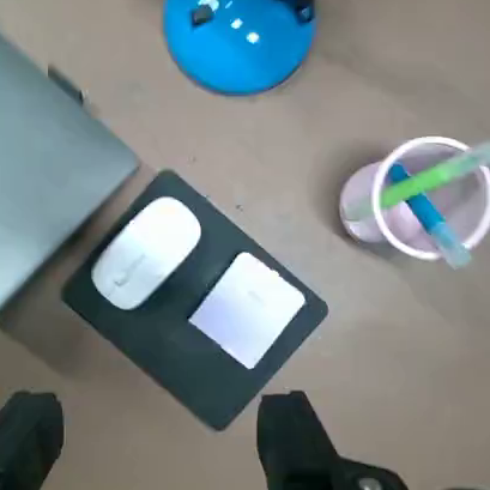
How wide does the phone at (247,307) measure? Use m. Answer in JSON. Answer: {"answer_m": 0.072}
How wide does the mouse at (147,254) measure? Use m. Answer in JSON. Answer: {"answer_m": 0.055}
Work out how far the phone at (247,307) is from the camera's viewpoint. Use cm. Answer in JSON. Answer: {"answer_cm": 40.8}
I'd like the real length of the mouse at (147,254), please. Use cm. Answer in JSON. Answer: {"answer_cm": 10.6}
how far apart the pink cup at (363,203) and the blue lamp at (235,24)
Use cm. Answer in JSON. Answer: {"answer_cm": 19.0}
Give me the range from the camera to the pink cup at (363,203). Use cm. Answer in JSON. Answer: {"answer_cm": 35.1}
